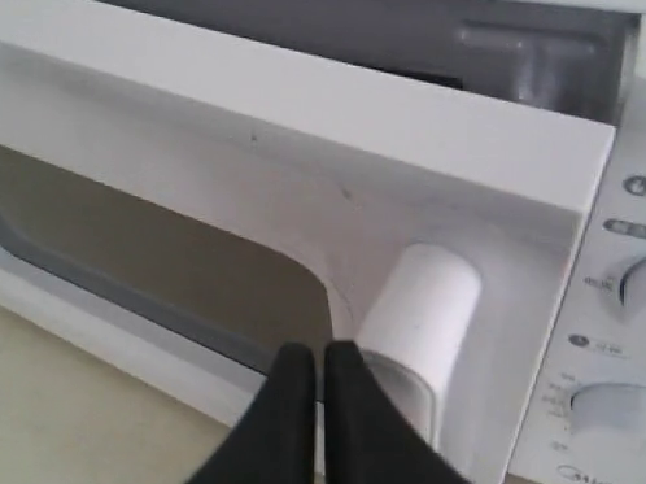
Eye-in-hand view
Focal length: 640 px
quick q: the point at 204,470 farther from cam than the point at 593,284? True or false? False
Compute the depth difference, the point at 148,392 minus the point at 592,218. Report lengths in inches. Around 8.6 in
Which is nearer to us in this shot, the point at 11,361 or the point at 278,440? The point at 278,440
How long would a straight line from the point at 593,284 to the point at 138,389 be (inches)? Around 11.4 in
